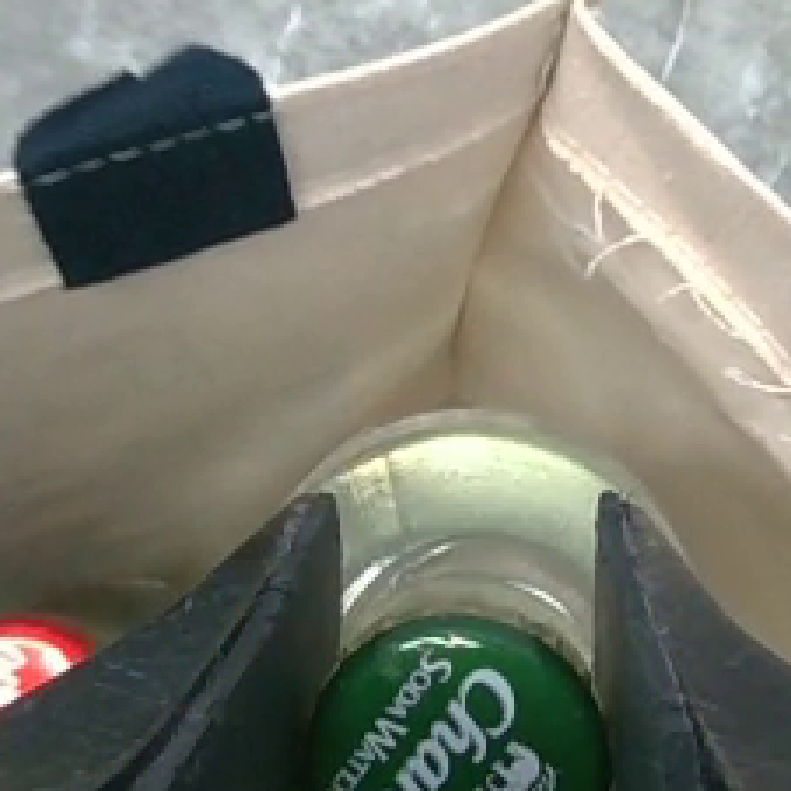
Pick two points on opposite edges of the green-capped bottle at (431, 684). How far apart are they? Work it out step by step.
Real size ≈ 1.8 cm
Endpoints: (327, 684), (589, 684)
Apparent size = 589 - 327 = 262 px
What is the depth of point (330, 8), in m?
0.49
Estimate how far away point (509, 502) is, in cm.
16.8
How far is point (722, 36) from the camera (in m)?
0.51
